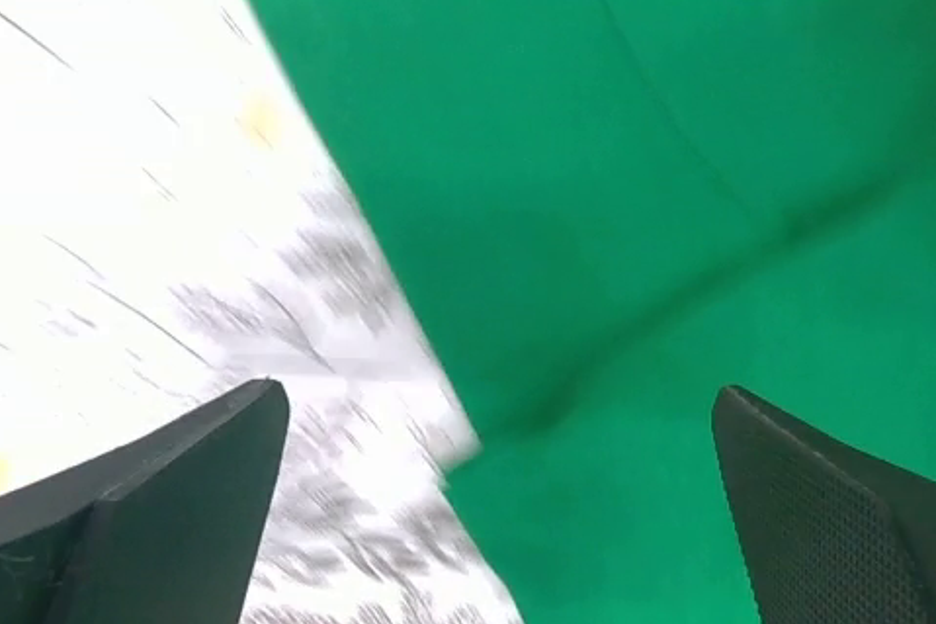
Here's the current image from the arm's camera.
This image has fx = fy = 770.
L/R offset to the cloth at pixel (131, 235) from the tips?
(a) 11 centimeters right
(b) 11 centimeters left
(b)
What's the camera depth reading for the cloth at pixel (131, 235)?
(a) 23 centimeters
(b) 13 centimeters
(a)
